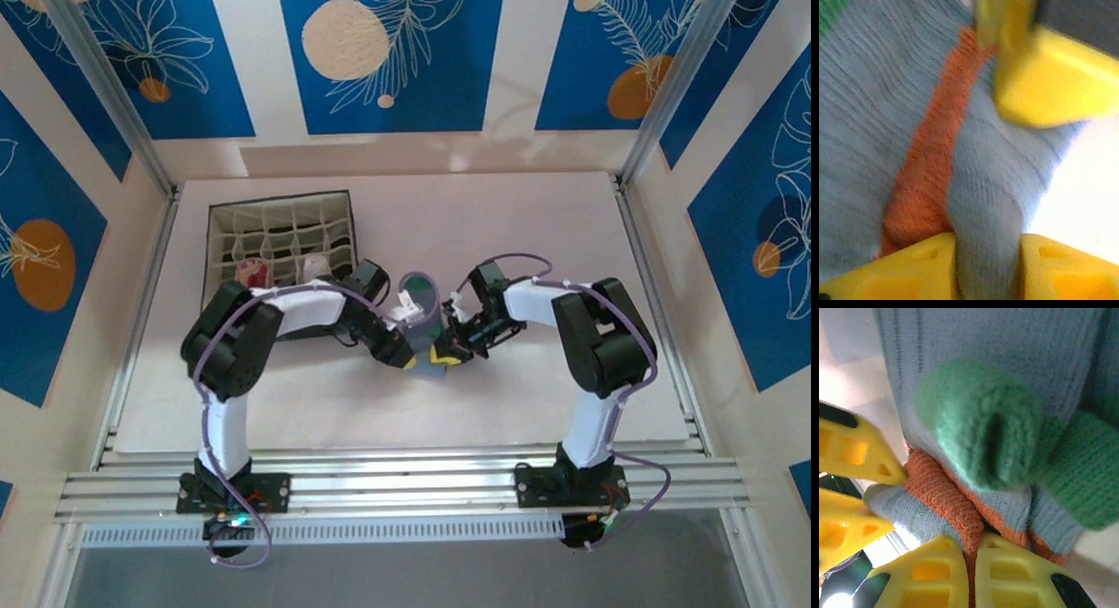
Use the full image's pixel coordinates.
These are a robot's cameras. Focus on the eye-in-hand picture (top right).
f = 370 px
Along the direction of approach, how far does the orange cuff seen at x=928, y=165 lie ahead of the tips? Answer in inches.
0.4 in

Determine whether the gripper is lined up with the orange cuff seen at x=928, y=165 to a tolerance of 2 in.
yes

